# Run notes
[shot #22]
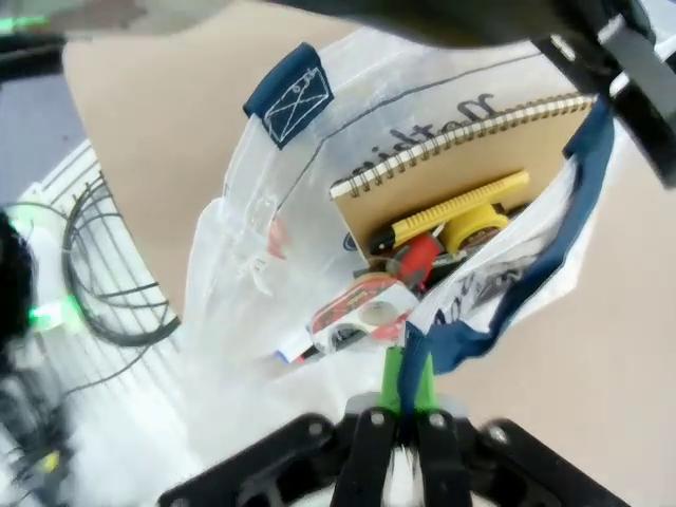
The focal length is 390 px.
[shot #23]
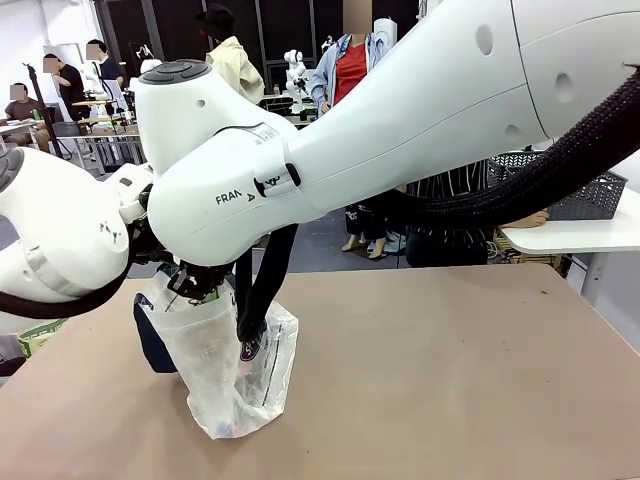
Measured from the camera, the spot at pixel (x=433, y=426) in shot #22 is 9.4 centimetres away.
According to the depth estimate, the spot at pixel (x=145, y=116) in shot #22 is 34.3 centimetres from the camera.
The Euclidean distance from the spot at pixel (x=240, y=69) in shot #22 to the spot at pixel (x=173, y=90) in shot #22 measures 7.2 centimetres.
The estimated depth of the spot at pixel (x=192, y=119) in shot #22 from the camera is 34.4 centimetres.
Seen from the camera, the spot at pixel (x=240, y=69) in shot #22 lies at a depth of 34.4 centimetres.
